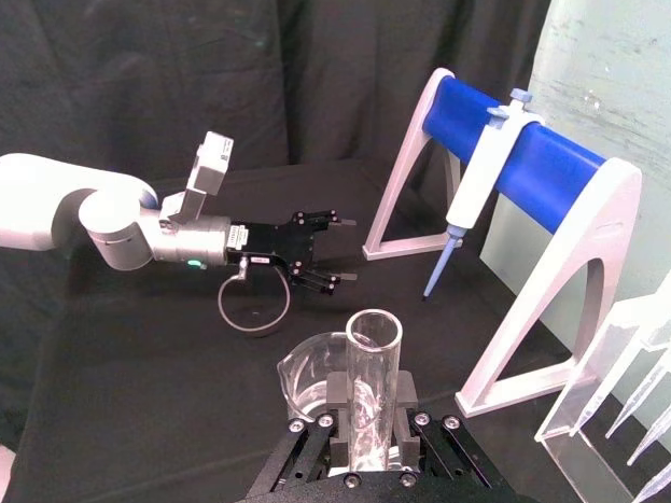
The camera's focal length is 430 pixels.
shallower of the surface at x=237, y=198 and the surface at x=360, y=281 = surface at x=360, y=281
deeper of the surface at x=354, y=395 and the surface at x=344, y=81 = surface at x=344, y=81
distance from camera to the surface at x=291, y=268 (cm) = 47.4
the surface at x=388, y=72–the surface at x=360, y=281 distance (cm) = 46.3
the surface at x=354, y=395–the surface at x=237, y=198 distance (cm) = 70.3
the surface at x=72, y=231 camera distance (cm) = 48.5
